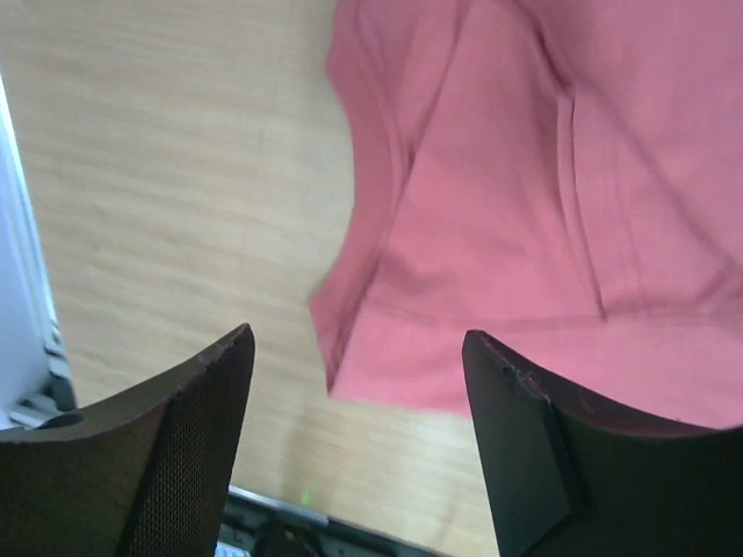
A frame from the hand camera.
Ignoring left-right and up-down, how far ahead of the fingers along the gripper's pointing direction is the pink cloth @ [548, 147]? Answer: 11.7 cm in the pointing direction.
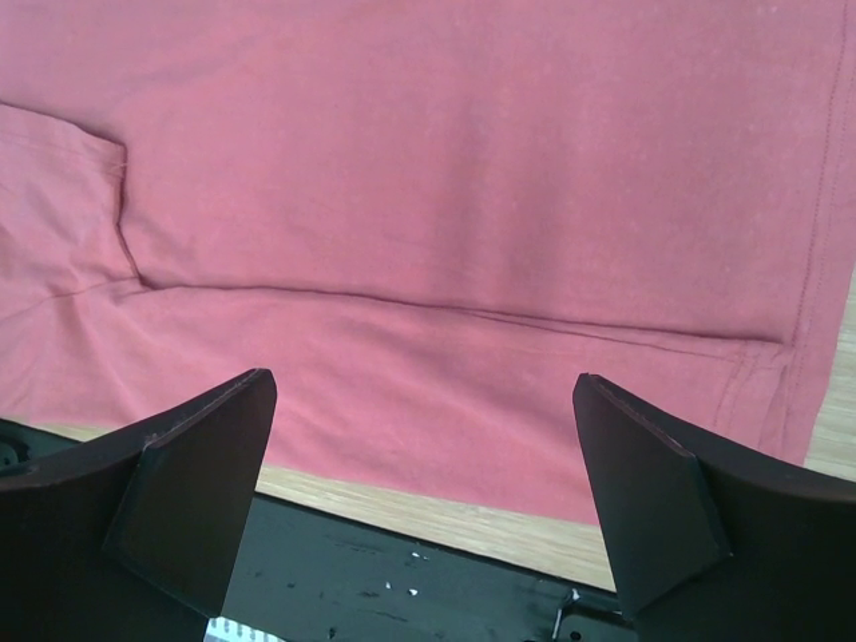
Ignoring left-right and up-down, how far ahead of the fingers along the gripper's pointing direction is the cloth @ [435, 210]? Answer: 14.8 cm in the pointing direction.
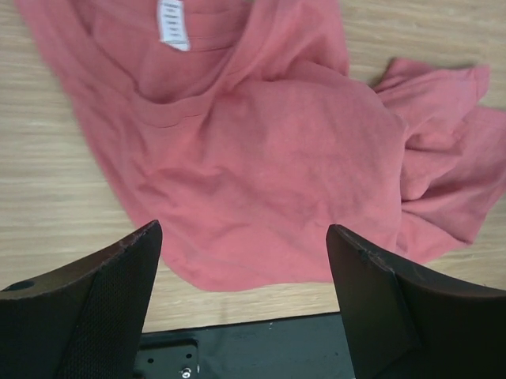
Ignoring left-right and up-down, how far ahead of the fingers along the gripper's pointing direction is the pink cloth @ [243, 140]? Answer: 11.2 cm in the pointing direction.
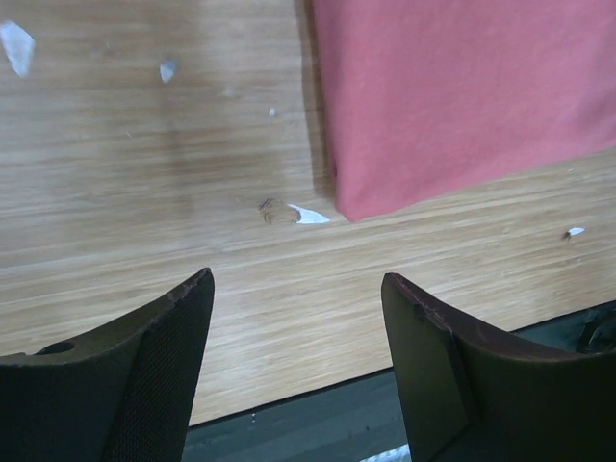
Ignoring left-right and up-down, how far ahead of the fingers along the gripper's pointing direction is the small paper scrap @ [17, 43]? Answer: 4.8 cm in the pointing direction.
